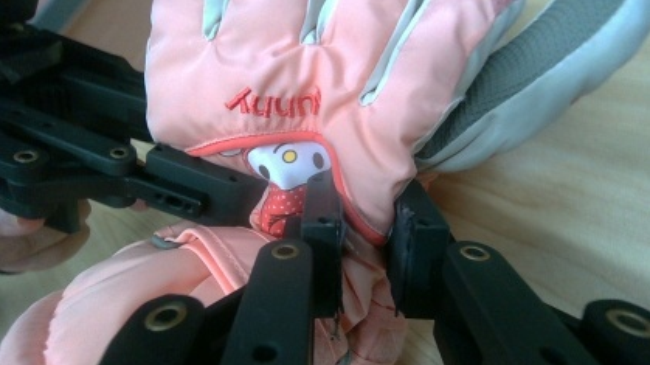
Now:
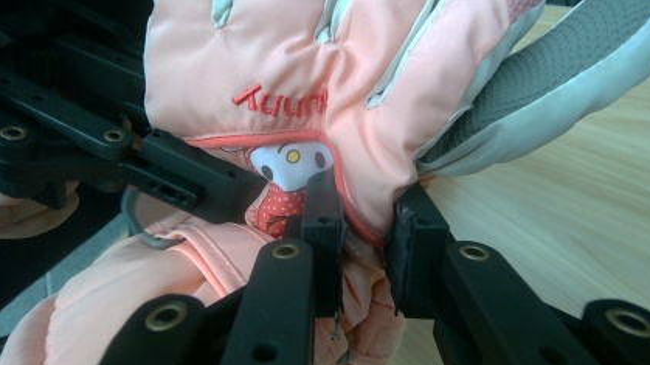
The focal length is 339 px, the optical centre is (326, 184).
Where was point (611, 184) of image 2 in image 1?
out of view
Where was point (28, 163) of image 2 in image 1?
moved
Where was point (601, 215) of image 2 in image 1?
out of view
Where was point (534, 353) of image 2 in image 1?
on the gripper
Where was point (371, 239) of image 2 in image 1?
moved
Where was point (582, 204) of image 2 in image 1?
out of view
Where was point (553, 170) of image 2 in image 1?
out of view
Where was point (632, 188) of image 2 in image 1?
out of view
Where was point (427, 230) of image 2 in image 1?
on the gripper
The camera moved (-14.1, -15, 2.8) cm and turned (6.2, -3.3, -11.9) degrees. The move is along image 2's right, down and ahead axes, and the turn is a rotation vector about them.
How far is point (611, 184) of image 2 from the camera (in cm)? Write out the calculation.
Match in image 1: out of view, so can't triangulate
Depth ≈ 24.9 cm
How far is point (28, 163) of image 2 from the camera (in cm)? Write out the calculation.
Match in image 1: it moved, so can't triangulate
Depth ≈ 8.4 cm
